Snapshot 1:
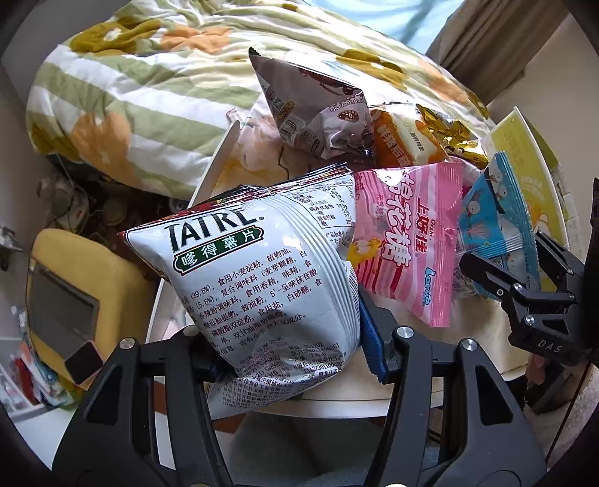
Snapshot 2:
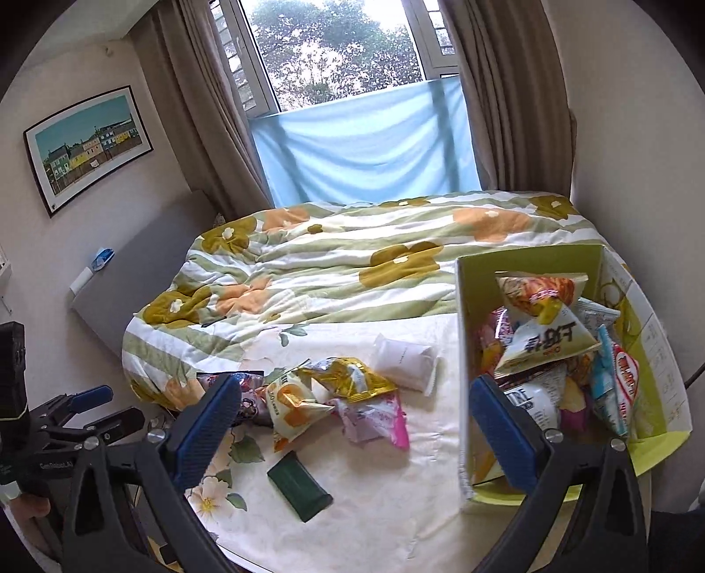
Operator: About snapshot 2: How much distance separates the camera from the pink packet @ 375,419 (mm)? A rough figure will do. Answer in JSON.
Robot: {"value_mm": 293}
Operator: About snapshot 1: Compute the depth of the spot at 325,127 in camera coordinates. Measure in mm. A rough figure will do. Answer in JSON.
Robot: {"value_mm": 151}
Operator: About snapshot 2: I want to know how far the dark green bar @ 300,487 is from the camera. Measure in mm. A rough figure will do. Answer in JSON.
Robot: {"value_mm": 272}
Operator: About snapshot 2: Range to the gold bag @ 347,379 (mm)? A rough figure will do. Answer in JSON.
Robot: {"value_mm": 316}
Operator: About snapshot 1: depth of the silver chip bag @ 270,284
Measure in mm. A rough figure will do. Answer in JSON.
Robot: {"value_mm": 74}
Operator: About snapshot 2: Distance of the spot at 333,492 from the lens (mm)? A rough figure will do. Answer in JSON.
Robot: {"value_mm": 262}
